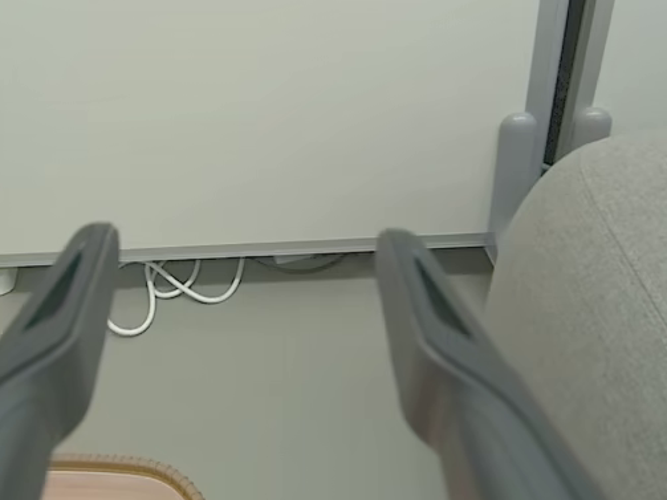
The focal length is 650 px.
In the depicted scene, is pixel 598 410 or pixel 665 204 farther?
pixel 665 204

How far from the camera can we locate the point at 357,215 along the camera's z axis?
81.2 cm

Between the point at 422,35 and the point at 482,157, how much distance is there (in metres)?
0.168

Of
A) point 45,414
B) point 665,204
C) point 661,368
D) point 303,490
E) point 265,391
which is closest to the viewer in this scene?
point 45,414

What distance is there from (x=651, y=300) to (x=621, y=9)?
45.5cm

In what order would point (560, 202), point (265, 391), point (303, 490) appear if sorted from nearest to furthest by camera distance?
1. point (560, 202)
2. point (303, 490)
3. point (265, 391)

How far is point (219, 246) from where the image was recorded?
32.61 inches

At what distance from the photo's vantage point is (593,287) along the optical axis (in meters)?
0.382

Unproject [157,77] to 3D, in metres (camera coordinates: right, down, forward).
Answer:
(-0.195, -0.190, 0.687)

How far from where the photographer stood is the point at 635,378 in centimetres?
32.5

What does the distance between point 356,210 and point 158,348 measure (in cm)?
29.8

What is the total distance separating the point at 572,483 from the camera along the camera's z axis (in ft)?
0.226

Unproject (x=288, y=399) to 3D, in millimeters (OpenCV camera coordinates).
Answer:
(-52, 166, 726)

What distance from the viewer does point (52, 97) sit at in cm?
69.3

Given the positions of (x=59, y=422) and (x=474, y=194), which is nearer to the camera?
(x=59, y=422)

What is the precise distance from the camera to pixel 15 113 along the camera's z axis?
2.295ft

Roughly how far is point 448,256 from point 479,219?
105 mm

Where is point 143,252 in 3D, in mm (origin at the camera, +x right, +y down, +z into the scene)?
(-250, 4, 826)

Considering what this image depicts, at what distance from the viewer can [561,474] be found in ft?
0.227

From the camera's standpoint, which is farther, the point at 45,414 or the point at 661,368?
the point at 661,368

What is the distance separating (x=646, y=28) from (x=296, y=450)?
1.861 ft

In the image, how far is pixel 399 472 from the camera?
2.147 feet

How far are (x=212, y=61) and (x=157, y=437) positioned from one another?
40.9cm
